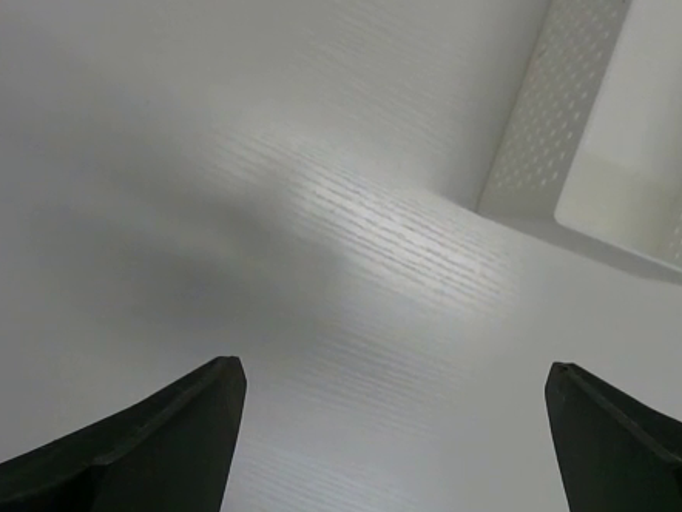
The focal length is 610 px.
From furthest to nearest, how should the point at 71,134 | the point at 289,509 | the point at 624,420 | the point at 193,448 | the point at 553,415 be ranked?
the point at 289,509 → the point at 71,134 → the point at 553,415 → the point at 193,448 → the point at 624,420

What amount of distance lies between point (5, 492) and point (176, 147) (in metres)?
0.27

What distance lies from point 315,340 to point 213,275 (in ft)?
0.21

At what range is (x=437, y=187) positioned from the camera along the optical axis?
0.34m

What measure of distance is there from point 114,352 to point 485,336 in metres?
0.20

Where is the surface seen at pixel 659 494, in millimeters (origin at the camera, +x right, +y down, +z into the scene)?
(44, 33, 79)

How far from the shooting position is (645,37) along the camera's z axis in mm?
341

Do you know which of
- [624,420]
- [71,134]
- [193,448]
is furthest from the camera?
[71,134]

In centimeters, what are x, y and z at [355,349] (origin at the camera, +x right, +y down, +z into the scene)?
(0.9, 5.3, 34.1)

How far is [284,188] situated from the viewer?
1.078ft

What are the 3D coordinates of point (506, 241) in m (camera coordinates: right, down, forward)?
(0.096, -0.008, 0.344)

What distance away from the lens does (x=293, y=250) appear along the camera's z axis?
1.091 ft

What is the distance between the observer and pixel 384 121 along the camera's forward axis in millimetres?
330

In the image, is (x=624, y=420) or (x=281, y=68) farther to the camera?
(x=281, y=68)

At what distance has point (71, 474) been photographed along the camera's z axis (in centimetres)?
8.0

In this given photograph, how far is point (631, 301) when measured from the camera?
0.35 m

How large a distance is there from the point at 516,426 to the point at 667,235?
14.8cm

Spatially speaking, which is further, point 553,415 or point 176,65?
point 176,65

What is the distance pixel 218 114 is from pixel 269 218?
0.191 ft

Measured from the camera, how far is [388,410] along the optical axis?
13.65 inches

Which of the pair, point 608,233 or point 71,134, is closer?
point 71,134

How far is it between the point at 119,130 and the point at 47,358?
0.12 meters

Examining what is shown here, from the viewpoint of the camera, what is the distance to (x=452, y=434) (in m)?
0.35
